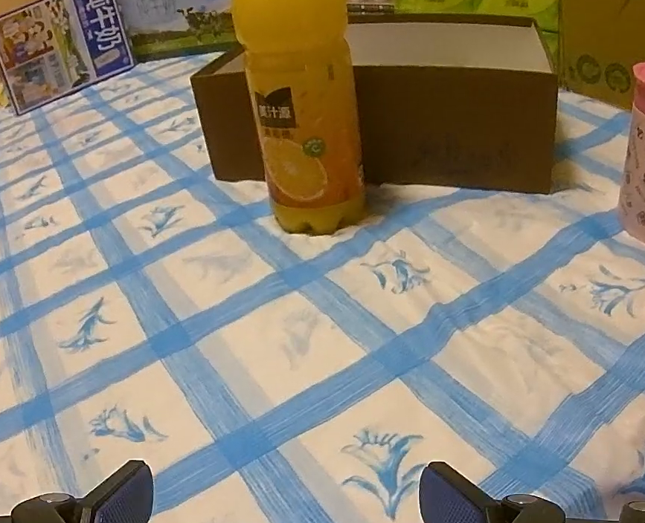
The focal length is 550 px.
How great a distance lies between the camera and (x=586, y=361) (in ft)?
1.047

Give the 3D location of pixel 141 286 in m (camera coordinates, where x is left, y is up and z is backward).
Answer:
(0.149, -0.019, -0.445)

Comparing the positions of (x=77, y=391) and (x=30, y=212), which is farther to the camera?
(x=30, y=212)

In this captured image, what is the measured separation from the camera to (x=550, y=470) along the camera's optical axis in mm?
255

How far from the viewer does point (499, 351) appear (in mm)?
337

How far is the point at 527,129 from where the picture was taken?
45.4 cm

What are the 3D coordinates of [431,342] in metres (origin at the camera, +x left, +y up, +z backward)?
(-0.071, -0.051, -0.354)

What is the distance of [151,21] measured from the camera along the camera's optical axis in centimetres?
108.2

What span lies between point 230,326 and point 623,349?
27.0 cm

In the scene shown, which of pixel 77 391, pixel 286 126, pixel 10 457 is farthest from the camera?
pixel 286 126

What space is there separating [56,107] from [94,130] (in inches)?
10.44

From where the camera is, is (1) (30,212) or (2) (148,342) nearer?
(2) (148,342)

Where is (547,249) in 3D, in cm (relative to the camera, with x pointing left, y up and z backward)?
(-17.7, 1.3, -41.5)

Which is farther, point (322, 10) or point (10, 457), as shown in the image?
point (322, 10)

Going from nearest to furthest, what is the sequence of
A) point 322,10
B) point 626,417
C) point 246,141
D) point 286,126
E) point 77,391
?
point 626,417
point 77,391
point 322,10
point 286,126
point 246,141

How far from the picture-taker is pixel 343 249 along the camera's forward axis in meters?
0.447

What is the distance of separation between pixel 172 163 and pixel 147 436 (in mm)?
403

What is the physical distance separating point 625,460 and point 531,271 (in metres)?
0.177

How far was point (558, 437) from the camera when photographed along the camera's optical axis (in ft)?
0.896

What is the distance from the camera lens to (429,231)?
1.475 feet

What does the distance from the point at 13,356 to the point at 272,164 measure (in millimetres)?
263

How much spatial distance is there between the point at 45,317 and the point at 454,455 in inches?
13.60

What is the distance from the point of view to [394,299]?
39.2cm
